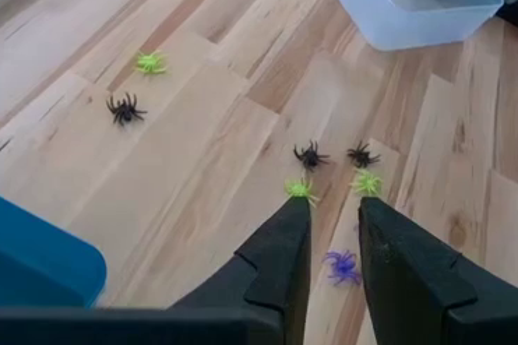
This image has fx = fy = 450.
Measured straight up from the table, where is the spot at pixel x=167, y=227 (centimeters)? Measured up from the table, the spot at pixel x=167, y=227 is at 0.0 cm.
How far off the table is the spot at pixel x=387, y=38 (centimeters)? Measured up from the table, the spot at pixel x=387, y=38 is at 2.0 cm.
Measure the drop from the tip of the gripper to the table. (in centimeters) The tool tip's height over the table is 23.6 cm.
